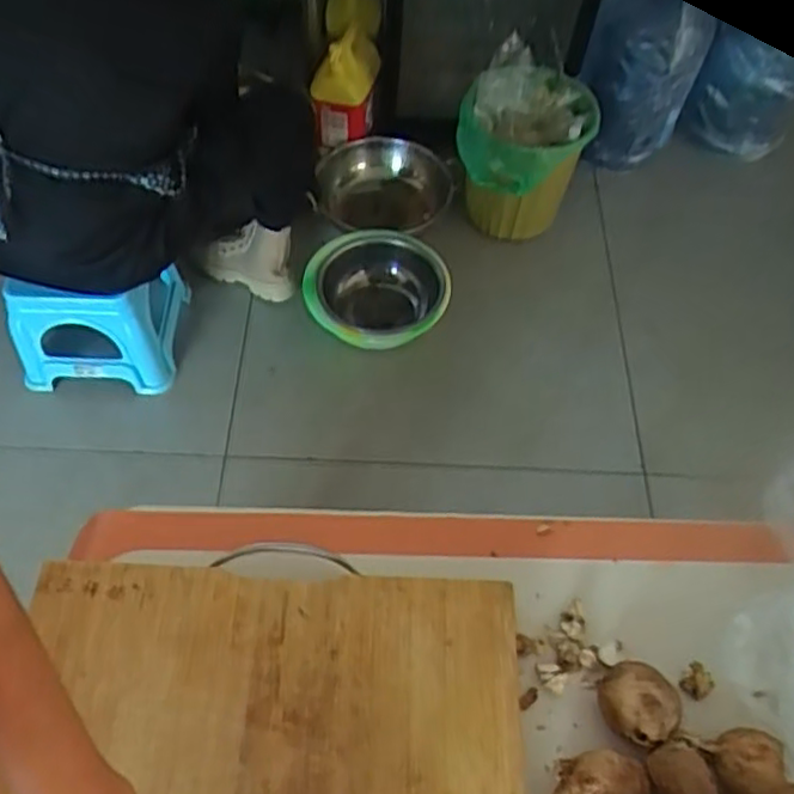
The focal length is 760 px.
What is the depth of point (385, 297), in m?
1.507
